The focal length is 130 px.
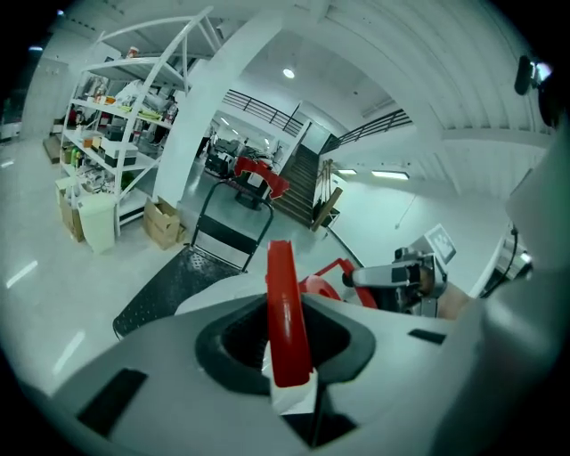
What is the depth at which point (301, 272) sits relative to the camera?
63.03 inches

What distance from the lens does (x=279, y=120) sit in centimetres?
555.3

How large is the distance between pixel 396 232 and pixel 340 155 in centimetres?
297.7

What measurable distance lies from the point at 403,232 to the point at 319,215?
6.401ft

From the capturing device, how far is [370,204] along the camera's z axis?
3523 millimetres

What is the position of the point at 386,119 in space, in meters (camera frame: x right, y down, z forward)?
(2.606, -2.748, 2.320)

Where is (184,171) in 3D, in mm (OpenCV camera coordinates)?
(-1005, -591, 1147)

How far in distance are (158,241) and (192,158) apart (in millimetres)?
889

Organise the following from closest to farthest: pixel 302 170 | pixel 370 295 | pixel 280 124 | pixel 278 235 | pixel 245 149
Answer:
1. pixel 370 295
2. pixel 278 235
3. pixel 245 149
4. pixel 302 170
5. pixel 280 124

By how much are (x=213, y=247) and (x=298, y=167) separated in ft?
14.467

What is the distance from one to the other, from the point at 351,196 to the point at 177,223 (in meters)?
5.087

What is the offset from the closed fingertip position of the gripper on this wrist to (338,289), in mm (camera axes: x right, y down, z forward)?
(802, 816, 1648)

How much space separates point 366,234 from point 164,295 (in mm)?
3978

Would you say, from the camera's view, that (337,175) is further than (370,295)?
Yes

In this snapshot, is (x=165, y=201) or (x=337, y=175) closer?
(x=165, y=201)

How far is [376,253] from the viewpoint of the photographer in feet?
8.894

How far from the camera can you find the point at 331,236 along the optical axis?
401.5cm

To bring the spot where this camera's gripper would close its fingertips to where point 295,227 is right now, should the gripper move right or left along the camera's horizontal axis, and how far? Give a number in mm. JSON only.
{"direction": "right", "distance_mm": 266}

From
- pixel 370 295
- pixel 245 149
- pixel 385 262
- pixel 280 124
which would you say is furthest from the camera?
pixel 280 124

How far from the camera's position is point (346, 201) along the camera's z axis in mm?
4698

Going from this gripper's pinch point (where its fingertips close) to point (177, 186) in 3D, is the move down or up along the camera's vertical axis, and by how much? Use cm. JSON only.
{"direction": "up", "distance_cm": 49.5}

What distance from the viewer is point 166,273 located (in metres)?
0.719

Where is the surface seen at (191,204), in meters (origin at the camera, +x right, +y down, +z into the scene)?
(-1.112, -0.300, 1.461)

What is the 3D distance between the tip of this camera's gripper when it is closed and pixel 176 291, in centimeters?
94.8

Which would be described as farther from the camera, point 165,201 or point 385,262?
point 385,262

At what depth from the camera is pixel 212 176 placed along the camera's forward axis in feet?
9.710

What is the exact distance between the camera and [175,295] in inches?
25.76
